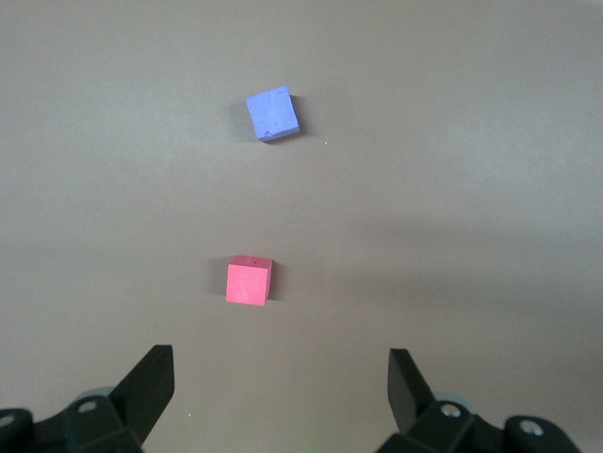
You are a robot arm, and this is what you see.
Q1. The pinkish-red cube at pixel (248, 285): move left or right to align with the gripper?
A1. right

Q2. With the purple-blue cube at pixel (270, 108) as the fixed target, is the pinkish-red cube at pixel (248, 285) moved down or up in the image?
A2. up

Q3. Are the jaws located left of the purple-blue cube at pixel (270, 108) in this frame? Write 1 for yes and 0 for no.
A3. 0

